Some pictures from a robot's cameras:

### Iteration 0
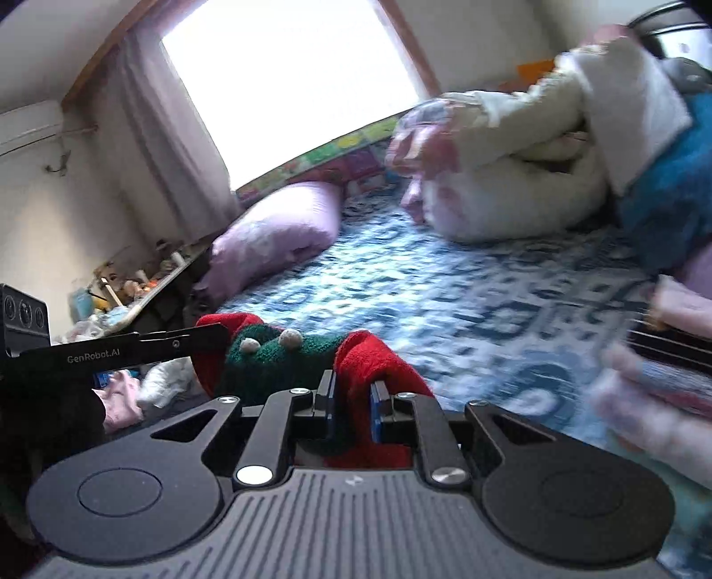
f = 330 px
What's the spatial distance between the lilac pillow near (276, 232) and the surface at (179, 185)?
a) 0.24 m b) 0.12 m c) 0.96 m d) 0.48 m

c) 0.96 m

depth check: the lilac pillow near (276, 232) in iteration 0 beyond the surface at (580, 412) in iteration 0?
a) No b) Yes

b) Yes


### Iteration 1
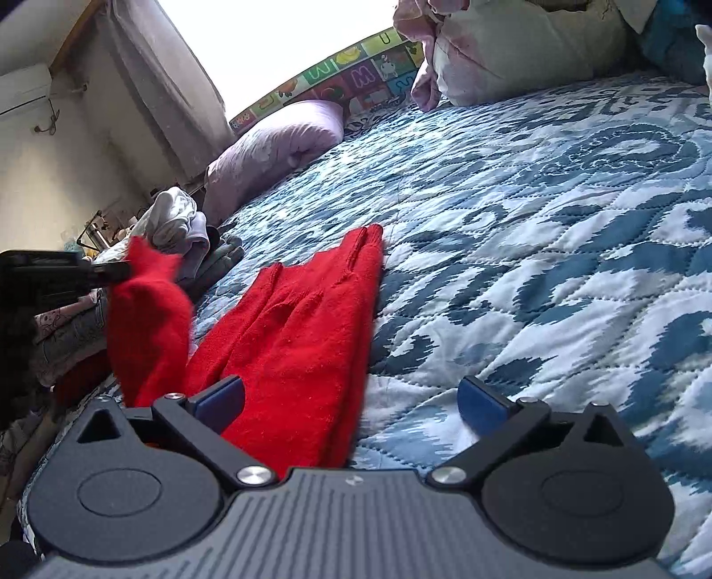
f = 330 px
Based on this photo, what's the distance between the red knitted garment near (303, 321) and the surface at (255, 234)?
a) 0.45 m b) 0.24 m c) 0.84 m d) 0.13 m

a) 0.45 m

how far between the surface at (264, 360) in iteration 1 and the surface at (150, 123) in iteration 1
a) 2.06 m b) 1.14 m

a) 2.06 m

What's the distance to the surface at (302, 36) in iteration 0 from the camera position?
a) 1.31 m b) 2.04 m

a) 1.31 m

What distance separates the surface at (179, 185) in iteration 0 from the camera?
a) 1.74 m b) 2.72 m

a) 1.74 m

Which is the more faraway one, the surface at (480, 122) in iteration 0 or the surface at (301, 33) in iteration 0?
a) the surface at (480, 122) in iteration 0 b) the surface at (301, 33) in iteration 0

b) the surface at (301, 33) in iteration 0

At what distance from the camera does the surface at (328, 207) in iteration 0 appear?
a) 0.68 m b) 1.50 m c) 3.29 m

b) 1.50 m

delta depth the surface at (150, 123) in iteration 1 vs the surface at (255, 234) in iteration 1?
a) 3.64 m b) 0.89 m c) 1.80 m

b) 0.89 m

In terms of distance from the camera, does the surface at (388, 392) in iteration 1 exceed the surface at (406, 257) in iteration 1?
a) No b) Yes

a) No

